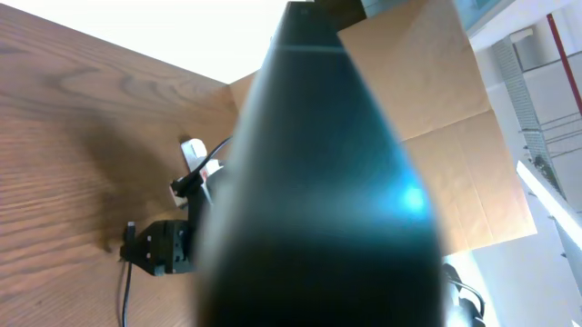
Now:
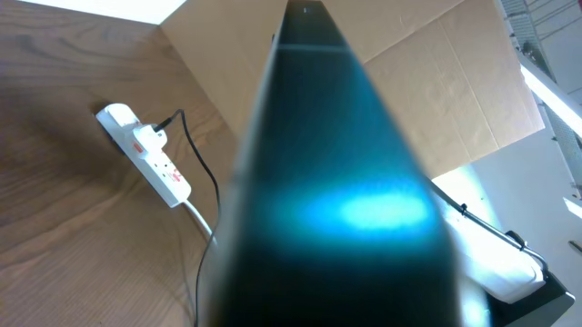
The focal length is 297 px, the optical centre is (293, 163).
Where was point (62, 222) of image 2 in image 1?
[150, 216]
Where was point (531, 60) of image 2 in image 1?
[542, 173]
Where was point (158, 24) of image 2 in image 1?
[228, 83]
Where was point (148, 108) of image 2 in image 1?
[212, 147]
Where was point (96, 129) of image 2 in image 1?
[179, 155]
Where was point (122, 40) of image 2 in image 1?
[204, 92]
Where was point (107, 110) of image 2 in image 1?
[189, 142]
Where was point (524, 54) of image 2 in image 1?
[535, 167]
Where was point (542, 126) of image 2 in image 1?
[535, 231]
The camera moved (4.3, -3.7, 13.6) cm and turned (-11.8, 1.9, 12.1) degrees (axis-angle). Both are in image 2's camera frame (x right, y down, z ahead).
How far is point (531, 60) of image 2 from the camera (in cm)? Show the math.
Same point in image 1: (542, 173)
Lens distortion: small
Corrected for the turn = (542, 173) rotated by (11.8, -1.9, -12.1) degrees = (524, 60)
Parallax in x = 524 − 531 = -7 px, too small to triangulate
Depth ≈ 267.2 cm
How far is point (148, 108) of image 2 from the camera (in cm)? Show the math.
Same point in image 1: (212, 147)
Lens distortion: small
Corrected for the turn = (212, 147) rotated by (11.8, -1.9, -12.1) degrees = (191, 103)
Parallax in x = 191 − 148 = 43 px
Pixels from centre = 191 − 293 = -102 px
Depth = (focal length × move right − pixels from centre × move ahead) / parallax = (297 × 4.3 − (-102) × 13.6) / 43 = (1277.1 − (-1387.2)) / 43 = 2664.3 / 43 = 62.0 cm
